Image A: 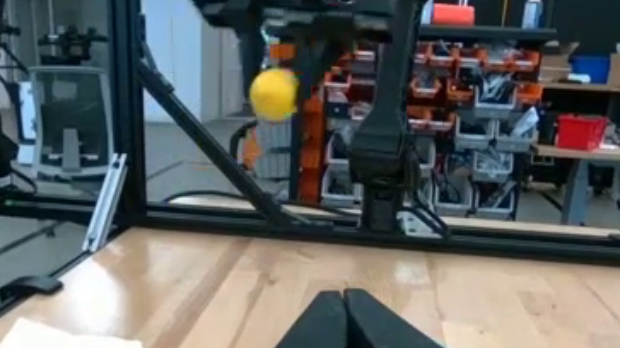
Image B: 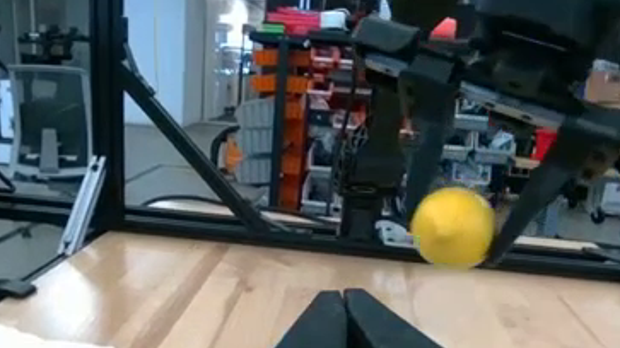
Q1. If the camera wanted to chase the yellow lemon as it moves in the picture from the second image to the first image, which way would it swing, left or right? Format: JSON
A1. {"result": "left"}

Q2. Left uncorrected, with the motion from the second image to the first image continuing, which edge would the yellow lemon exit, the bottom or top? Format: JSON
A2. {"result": "top"}

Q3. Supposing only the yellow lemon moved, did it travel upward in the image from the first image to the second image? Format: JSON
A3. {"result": "no"}

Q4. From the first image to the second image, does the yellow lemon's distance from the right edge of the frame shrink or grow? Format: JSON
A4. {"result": "shrink"}

